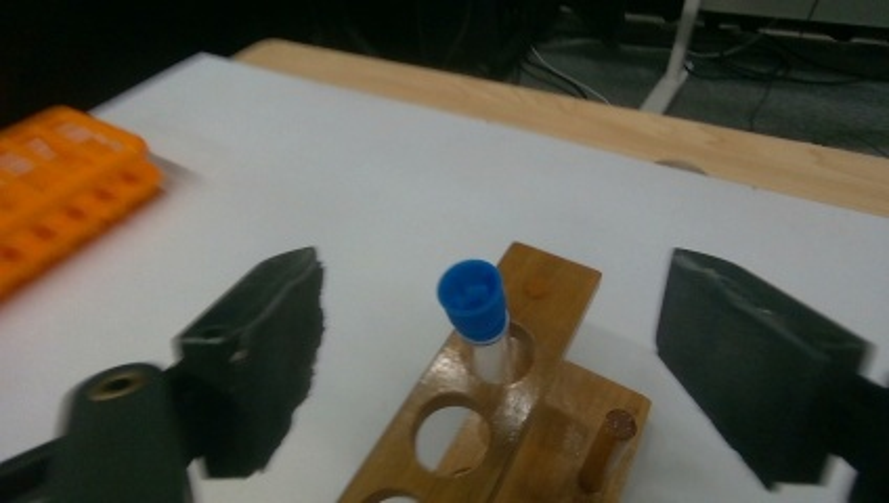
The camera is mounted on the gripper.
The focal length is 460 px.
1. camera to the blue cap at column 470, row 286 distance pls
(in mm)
The blue cap at column 470, row 286 sits about 114 mm away.
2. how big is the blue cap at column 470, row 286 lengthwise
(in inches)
Maybe 0.8 in.
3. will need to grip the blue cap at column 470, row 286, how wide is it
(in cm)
Just about 1.5 cm.
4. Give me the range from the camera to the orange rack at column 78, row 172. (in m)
Looks like 0.315 m.
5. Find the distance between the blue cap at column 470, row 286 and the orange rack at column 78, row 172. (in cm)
Straight line: 33.6 cm.
